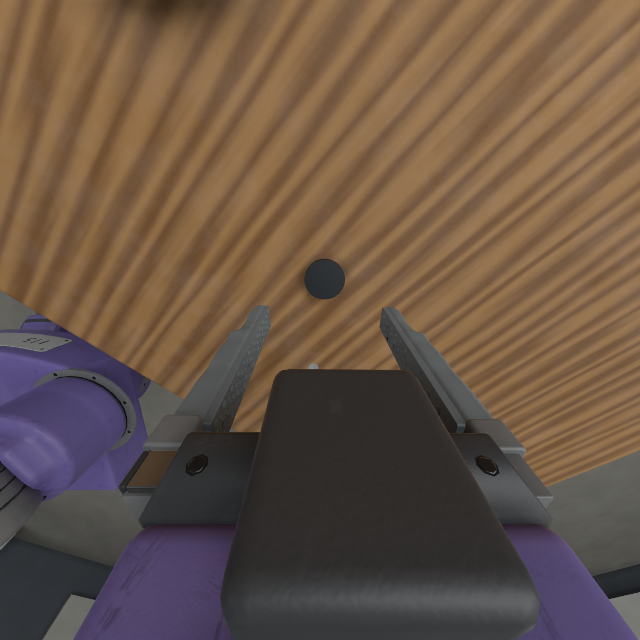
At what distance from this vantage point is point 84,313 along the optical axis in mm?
269

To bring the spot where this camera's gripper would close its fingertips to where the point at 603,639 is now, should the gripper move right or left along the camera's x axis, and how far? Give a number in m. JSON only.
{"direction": "right", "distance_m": 0.035}

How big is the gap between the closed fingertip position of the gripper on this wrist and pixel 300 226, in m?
0.111

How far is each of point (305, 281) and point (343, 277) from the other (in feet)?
0.135

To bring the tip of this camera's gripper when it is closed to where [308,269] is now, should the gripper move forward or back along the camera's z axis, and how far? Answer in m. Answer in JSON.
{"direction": "forward", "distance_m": 0.073}

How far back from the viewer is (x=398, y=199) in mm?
218

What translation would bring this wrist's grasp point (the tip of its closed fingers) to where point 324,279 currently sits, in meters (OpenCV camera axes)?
(0.001, -0.041, 0.078)

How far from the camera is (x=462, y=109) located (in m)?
0.189

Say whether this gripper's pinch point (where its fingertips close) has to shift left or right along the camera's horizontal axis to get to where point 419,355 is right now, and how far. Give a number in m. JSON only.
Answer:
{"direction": "right", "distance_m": 0.044}

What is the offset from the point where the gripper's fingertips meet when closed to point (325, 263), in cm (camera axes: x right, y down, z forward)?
(0.2, -5.6, 7.0)

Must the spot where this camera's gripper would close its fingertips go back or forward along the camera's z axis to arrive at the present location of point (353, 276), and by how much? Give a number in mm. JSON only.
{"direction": "forward", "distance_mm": 83}

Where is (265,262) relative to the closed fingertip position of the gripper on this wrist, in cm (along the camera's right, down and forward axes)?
(-6.2, -5.9, 7.5)

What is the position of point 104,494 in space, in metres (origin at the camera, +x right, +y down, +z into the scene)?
(-1.784, 1.445, 1.897)

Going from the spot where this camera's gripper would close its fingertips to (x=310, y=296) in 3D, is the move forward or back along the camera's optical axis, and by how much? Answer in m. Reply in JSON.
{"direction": "forward", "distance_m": 0.093}

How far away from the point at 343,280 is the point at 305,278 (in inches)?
1.61

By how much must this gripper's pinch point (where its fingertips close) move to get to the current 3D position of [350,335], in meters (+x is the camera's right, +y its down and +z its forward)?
(0.034, 0.022, 0.116)

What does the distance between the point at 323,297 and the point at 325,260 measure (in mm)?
41

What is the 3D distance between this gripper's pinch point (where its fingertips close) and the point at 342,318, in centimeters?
10.8

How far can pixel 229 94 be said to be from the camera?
0.184 meters

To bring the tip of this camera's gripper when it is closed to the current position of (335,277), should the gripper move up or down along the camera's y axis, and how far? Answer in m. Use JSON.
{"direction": "up", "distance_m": 0.043}
